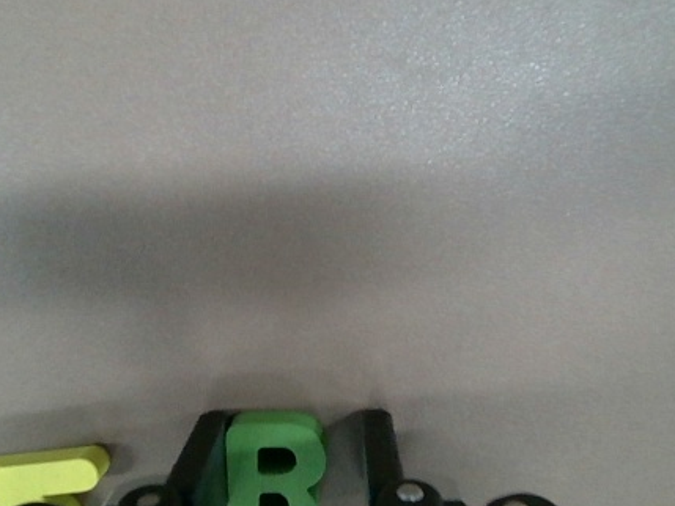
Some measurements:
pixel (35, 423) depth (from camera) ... 15.8 cm
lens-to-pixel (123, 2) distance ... 14.0 cm
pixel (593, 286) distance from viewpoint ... 15.3 cm
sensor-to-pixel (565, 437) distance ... 16.0 cm
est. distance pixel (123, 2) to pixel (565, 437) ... 15.4 cm
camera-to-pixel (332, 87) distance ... 14.4 cm
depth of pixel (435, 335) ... 15.5 cm
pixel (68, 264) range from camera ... 15.1 cm
